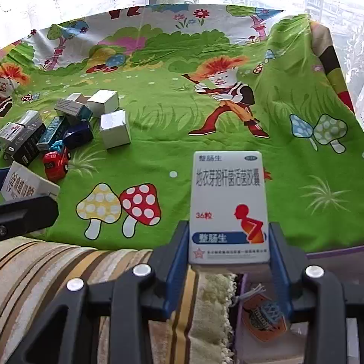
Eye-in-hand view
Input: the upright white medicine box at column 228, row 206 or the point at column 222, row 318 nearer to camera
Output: upright white medicine box at column 228, row 206
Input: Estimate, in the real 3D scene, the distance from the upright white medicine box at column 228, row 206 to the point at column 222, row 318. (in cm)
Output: 9.7
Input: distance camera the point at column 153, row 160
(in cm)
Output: 31.3
